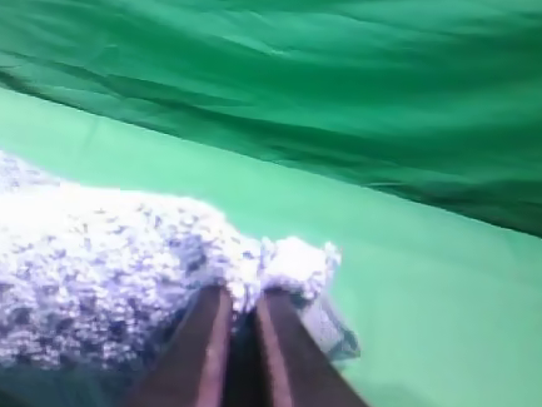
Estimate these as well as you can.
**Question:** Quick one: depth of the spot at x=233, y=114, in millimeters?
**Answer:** 608 millimeters

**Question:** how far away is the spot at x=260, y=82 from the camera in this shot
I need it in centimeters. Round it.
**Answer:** 57 centimeters

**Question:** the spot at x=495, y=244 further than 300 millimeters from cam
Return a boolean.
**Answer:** true

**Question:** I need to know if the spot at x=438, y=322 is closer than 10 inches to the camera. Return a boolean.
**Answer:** false

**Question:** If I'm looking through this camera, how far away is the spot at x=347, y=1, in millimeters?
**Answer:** 473 millimeters

